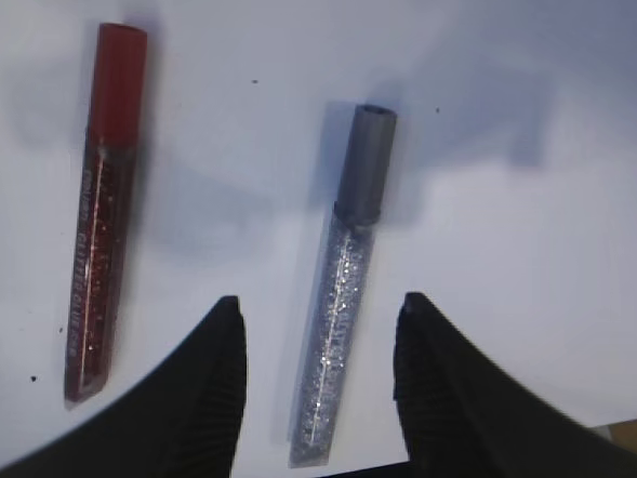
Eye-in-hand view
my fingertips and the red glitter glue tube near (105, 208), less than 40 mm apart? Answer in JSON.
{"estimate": false}
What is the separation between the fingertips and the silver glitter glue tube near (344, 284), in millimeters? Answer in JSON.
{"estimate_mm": 40}
